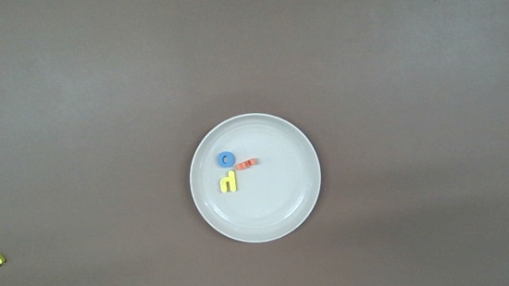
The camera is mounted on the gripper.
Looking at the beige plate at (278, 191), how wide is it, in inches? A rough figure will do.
about 8 inches
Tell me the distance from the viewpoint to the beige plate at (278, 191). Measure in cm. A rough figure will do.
about 57 centimeters
